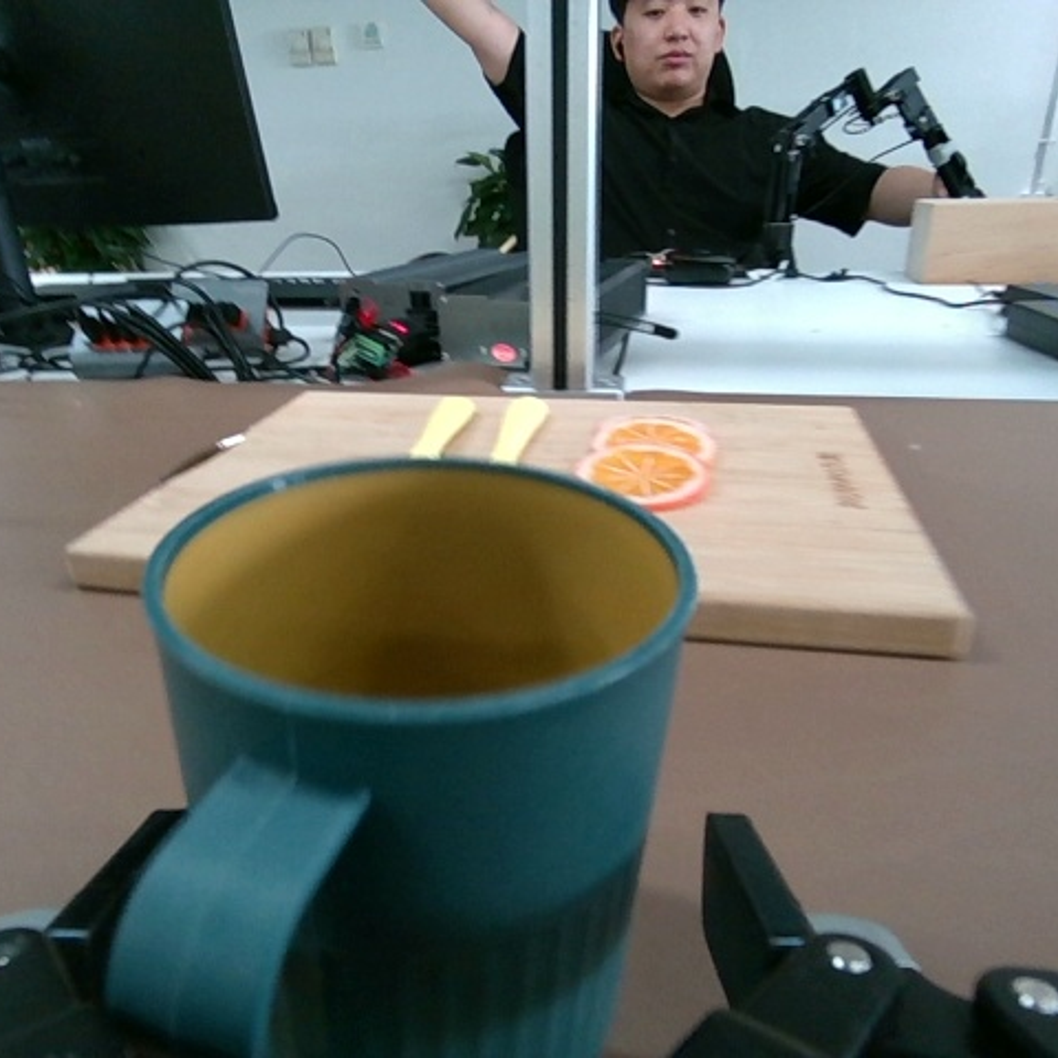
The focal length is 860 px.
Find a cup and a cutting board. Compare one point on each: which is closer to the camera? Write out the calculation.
Cup: pixel (422, 651), depth ~ 16.9 cm
Cutting board: pixel (814, 552), depth ~ 31.2 cm
Depths: 16.9 < 31.2
Closer: cup
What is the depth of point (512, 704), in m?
0.096
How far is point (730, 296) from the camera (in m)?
0.991
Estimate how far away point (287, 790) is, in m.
0.096
